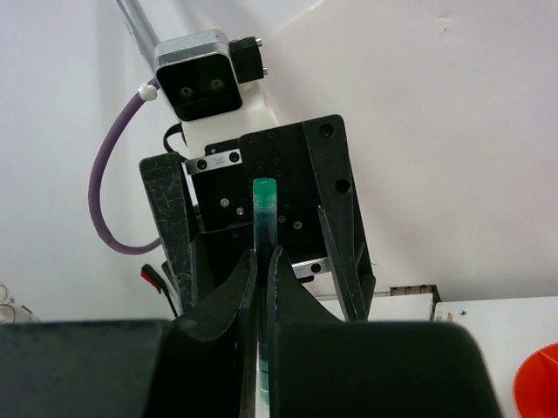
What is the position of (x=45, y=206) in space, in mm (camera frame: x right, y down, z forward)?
(-856, -16, 1241)

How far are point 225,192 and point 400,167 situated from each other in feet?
1.459

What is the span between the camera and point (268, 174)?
0.199 m

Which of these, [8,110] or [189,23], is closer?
[189,23]

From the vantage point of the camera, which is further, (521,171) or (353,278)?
(521,171)

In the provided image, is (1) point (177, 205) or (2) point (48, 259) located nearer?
(1) point (177, 205)

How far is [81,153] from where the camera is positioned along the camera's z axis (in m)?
1.014

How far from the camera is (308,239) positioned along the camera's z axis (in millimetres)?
213

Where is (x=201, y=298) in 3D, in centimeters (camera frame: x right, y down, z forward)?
(-3.7, 4.1, 16.1)

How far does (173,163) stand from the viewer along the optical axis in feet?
0.609

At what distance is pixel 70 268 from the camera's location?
1.395 meters

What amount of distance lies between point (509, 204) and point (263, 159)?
48.6 cm

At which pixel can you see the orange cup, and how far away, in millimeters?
[540, 383], 336 millimeters

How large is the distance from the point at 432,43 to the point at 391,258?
14.95 inches

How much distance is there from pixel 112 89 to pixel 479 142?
81.2 centimetres

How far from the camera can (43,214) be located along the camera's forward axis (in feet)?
4.189

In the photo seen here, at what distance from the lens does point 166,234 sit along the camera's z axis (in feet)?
0.571

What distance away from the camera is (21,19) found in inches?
34.09
